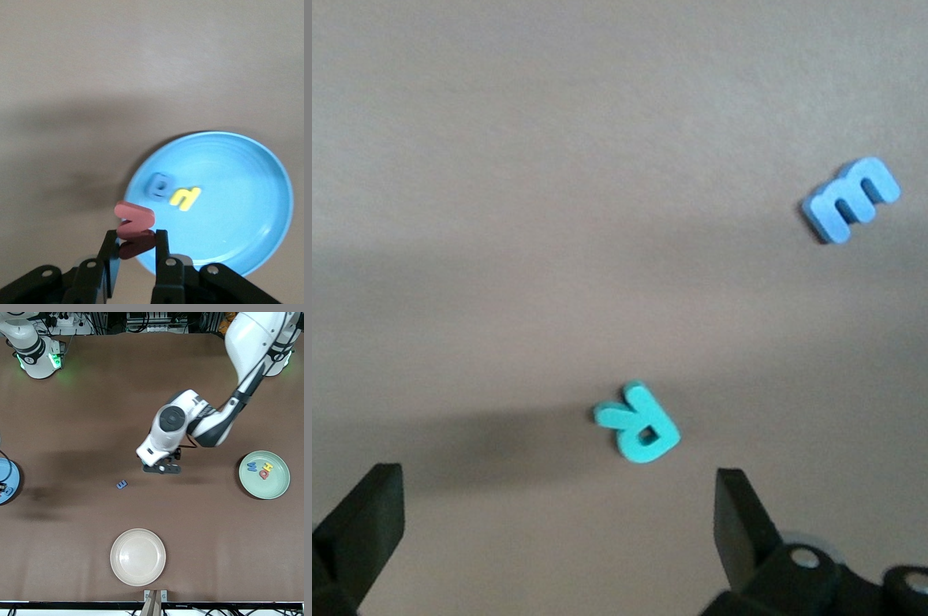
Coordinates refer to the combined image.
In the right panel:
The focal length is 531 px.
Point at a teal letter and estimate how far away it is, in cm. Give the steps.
Location: (640, 424)
Endpoints: (620, 402), (660, 456)
Apparent size = √((660 - 620)² + (456 - 402)²) = 67 px
True size ≈ 3.1 cm
Distance = focal length · true size / apparent size = 531 · 3.1 / 67 = 24.6 cm
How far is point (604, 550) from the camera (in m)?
0.25
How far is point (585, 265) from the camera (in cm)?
22.8
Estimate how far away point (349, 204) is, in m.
0.21
